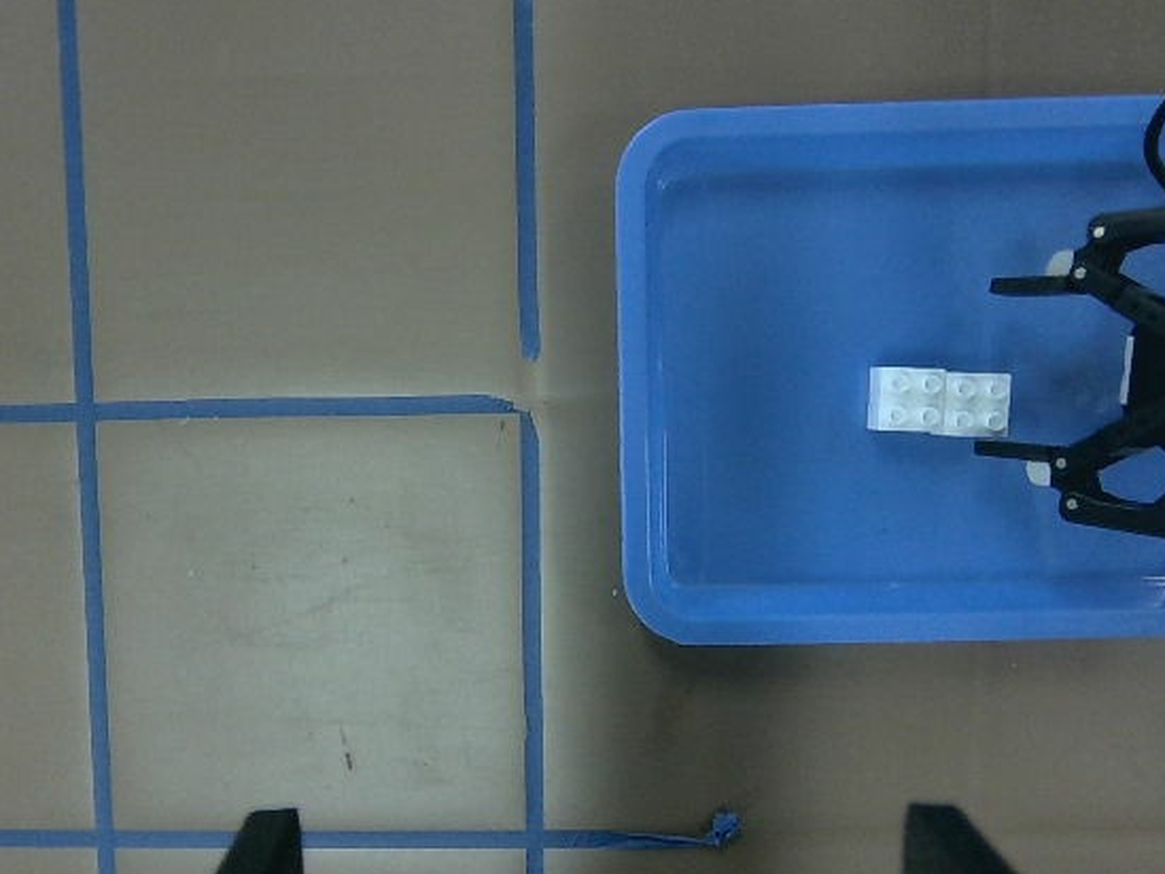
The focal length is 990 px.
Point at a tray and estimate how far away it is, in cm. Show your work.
Position in the image: (807, 247)
Edge pixels: (903, 104), (916, 639)
Span in the image = √((916 - 903)² + (639 - 104)²) = 535 px
Actual span ≈ 24.4 cm
Distance from the camera = focal length × actual span / span in the image = 990 × 24.4 / 535 = 45.2 cm
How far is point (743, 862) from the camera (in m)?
0.51
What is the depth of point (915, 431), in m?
0.49
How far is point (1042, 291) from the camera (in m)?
0.43
